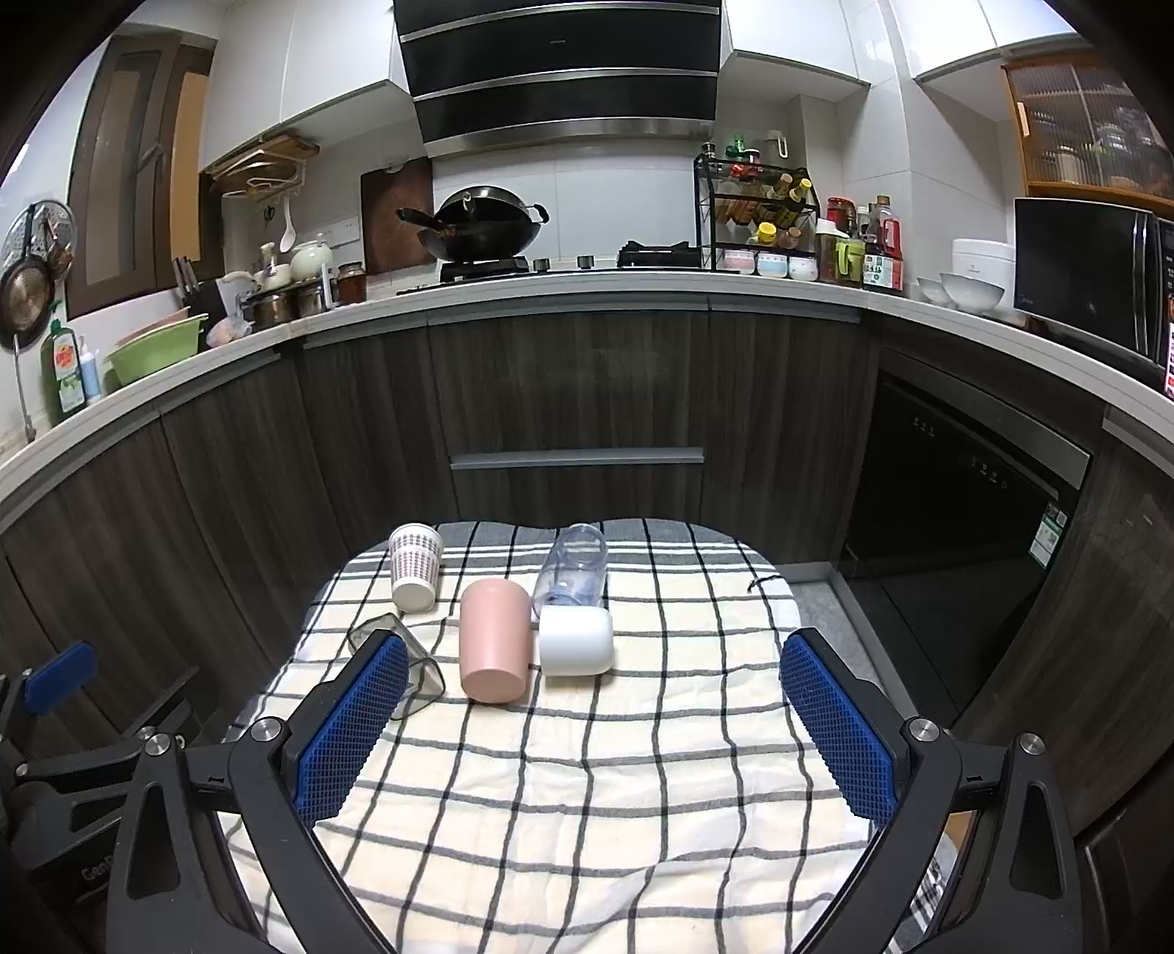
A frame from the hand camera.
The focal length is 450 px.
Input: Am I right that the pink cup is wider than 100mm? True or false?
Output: false
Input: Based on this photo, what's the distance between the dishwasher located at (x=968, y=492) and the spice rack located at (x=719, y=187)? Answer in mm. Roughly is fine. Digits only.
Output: 1021
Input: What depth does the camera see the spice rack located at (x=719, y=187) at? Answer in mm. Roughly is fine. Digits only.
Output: 1012
